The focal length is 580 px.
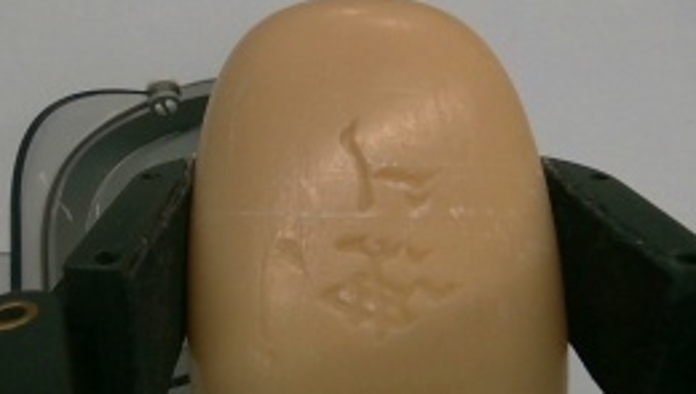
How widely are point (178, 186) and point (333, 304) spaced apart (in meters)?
0.031

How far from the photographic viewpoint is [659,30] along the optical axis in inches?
11.03

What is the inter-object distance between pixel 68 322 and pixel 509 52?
0.234 metres

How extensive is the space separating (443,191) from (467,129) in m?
0.011

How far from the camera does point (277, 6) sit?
0.838 ft

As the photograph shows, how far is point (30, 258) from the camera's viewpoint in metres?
0.134

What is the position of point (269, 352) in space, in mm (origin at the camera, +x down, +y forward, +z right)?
(20, 76, -10)

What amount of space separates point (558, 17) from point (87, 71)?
0.697ft

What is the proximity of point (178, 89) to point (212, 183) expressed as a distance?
0.094m

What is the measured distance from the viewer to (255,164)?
84 millimetres

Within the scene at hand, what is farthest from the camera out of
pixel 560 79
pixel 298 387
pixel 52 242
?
pixel 560 79

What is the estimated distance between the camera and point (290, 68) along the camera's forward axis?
89 millimetres

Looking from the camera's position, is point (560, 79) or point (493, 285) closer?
point (493, 285)

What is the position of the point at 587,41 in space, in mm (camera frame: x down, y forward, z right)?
(-71, 270, 109)

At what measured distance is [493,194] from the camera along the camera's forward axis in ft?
0.280

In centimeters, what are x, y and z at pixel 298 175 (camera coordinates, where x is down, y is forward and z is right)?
(-0.3, 8.2, -0.7)

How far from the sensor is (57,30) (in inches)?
9.15

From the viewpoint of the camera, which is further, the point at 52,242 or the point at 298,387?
the point at 52,242

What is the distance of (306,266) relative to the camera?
7.9 cm

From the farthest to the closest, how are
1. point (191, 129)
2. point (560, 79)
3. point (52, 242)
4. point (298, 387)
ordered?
point (560, 79) > point (191, 129) > point (52, 242) > point (298, 387)

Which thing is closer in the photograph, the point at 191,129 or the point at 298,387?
the point at 298,387

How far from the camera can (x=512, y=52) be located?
10.26 inches

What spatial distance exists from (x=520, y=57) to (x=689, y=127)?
7.5cm
